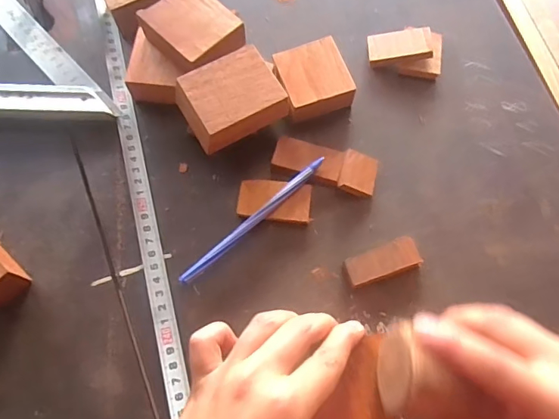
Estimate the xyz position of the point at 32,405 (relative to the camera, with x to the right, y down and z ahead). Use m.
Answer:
(-0.161, 0.127, 0.331)

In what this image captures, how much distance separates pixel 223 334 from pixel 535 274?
23.7cm

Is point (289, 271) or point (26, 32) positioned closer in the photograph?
point (289, 271)

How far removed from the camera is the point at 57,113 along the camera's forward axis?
390mm

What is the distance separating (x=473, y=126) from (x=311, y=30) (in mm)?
167

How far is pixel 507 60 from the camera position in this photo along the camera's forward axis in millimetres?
420

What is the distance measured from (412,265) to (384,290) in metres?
0.028

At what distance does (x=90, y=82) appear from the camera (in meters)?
0.402

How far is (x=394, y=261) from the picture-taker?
351 mm

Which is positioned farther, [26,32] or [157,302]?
[26,32]

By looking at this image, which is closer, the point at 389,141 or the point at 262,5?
the point at 389,141

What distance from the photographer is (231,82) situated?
34.7 centimetres

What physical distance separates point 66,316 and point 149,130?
0.505 feet

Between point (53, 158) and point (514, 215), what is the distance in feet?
1.207

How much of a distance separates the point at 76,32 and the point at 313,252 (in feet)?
0.953

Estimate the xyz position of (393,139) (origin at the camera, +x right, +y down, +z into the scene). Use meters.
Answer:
(0.096, -0.059, 0.396)

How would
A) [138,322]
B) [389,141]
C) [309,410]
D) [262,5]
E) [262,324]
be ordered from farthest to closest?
[262,5]
[389,141]
[138,322]
[262,324]
[309,410]

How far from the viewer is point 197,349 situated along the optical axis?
29.5 cm

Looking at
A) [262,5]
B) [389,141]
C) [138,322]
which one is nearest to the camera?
[138,322]

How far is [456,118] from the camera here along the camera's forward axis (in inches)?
15.76

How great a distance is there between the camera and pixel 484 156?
389mm

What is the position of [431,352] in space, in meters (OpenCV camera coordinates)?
(0.083, 0.077, 0.266)

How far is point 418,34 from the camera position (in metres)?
0.405
